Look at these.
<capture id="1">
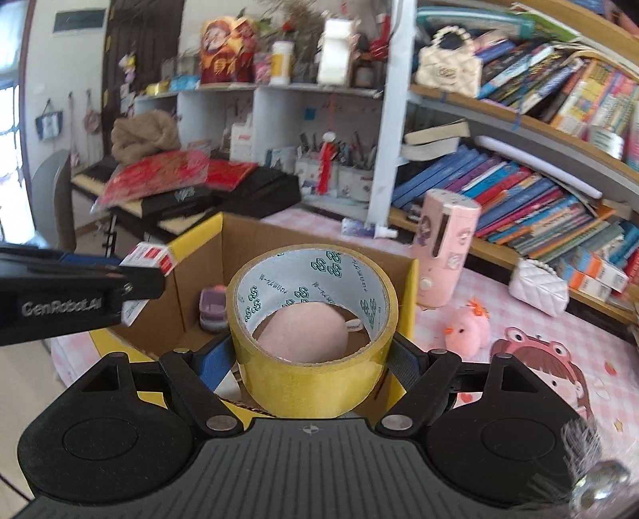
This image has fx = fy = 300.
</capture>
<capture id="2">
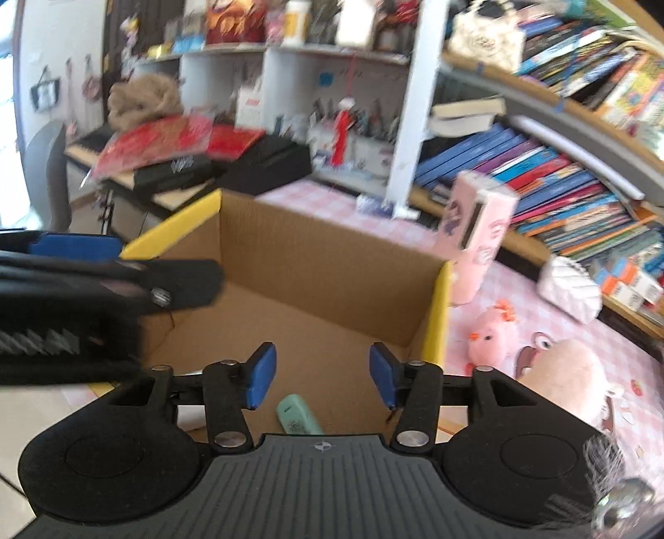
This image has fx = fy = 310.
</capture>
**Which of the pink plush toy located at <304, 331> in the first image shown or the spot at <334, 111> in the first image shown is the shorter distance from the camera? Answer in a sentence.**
The pink plush toy located at <304, 331> in the first image shown is the nearer one.

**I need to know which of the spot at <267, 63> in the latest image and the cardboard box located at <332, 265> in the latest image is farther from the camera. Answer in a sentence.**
The spot at <267, 63> in the latest image, it's more distant.

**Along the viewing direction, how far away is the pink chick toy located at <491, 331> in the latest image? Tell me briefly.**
Estimated at 294 mm.

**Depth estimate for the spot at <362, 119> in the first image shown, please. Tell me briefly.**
Approximately 822 mm.

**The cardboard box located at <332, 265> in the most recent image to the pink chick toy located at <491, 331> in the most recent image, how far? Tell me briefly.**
approx 187 mm

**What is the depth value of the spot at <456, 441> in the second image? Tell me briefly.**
53 mm or so.

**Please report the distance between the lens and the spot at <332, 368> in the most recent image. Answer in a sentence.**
It's about 287 mm away.

